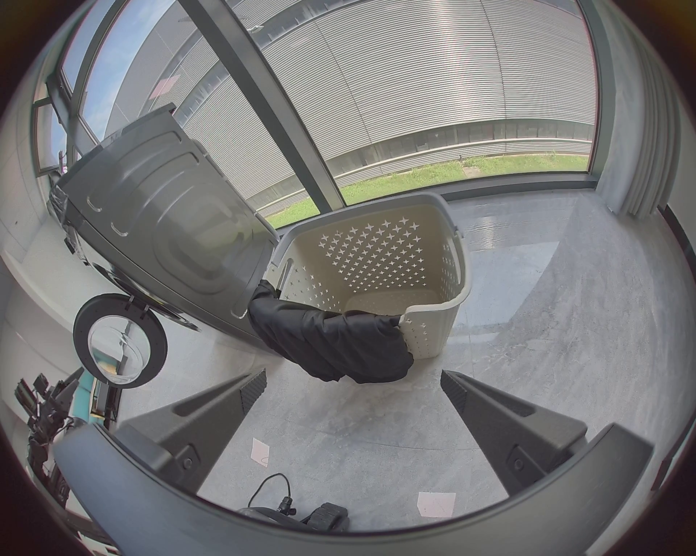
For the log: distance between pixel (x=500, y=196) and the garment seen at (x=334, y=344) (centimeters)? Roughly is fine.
~96 cm
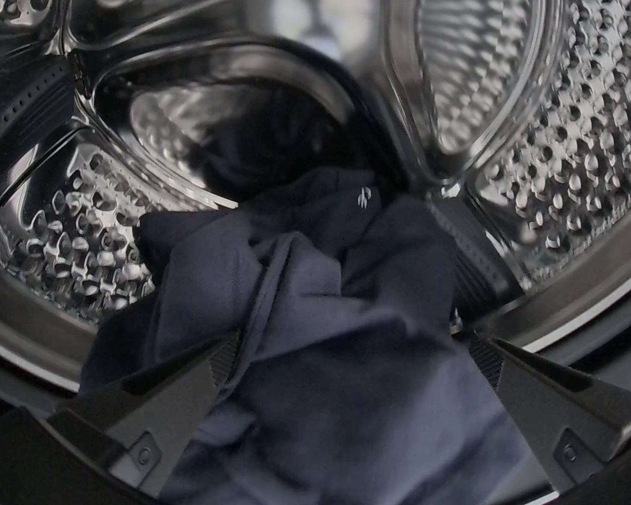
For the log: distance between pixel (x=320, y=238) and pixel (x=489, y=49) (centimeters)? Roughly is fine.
~27 cm
